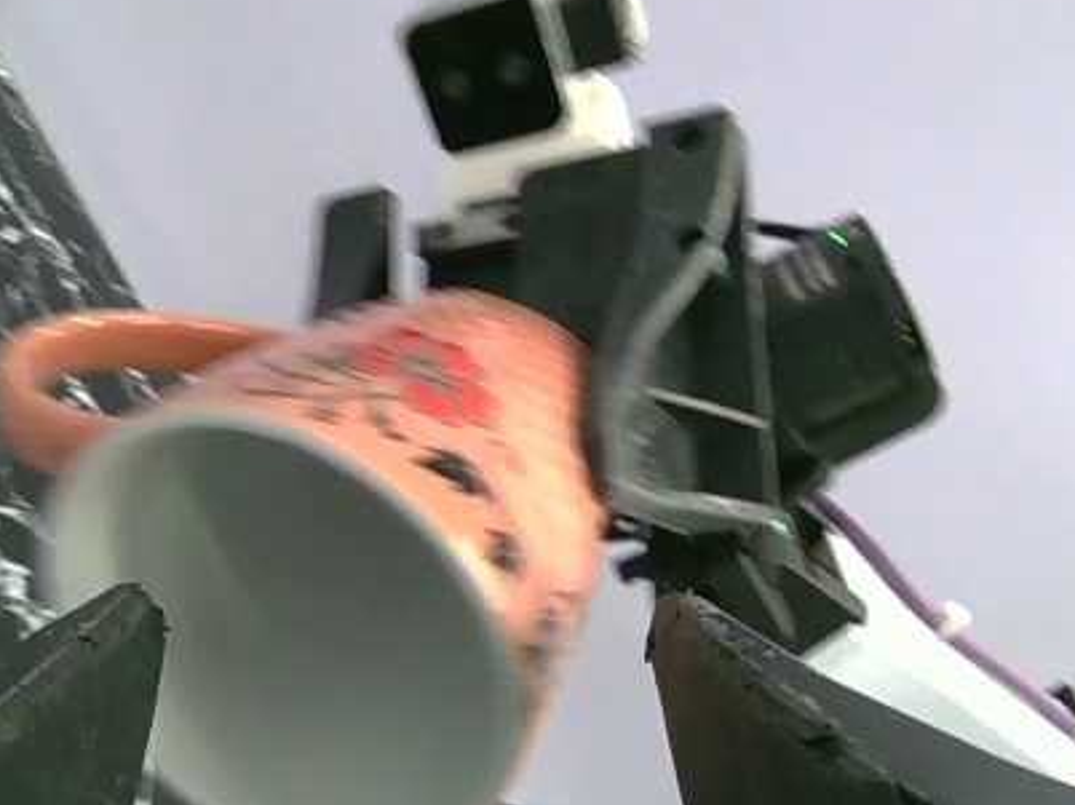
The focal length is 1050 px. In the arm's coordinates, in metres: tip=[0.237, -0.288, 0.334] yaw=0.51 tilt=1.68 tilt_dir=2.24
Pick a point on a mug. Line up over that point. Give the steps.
Mug: at (356, 517)
Where the gripper would land: (410, 615)
Offset right in the image: about -0.011 m
Offset up in the image: about 0.011 m
Image right, in the arm's axes = (cos(yaw), sin(yaw)) = (cos(0.51), sin(0.51)) = (0.873, 0.488)
Image up, in the arm's axes = (-sin(yaw), cos(yaw)) = (-0.488, 0.873)
Move = offset right * image right + offset up * image up = -0.011 * (0.873, 0.488) + 0.011 * (-0.488, 0.873) = (-0.015, 0.004) m
New position = tip + move = (0.237, -0.288) + (-0.015, 0.004) = (0.222, -0.284) m
Distance to move = sqrt((-0.015)^2 + 0.004^2) = 0.016 m
Lined up already (within 0.02 m)? 0.016 < 0.02, so yes
